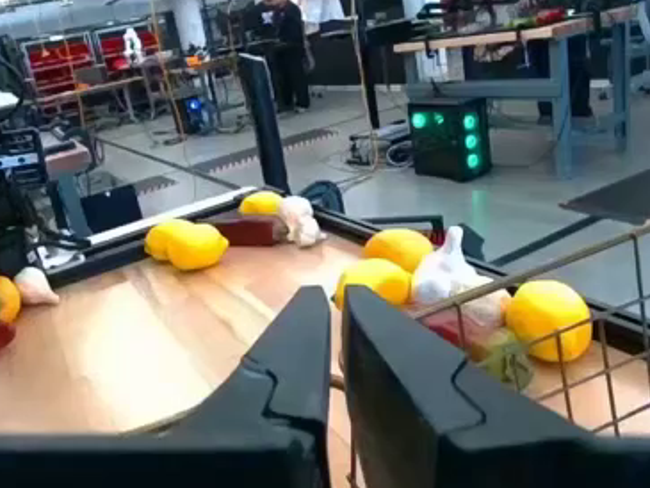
Could you estimate how far the spot at x=604, y=162 is from the camera? Answer: 3.52 metres
Which sits closer to the camera, the spot at x=380, y=378 or the spot at x=446, y=34, in this frame? Answer: the spot at x=380, y=378
i need the depth for the spot at x=157, y=309 Answer: 0.60 metres
checking depth order, the spot at x=433, y=259 or the spot at x=399, y=24 nearer the camera? Answer: the spot at x=433, y=259
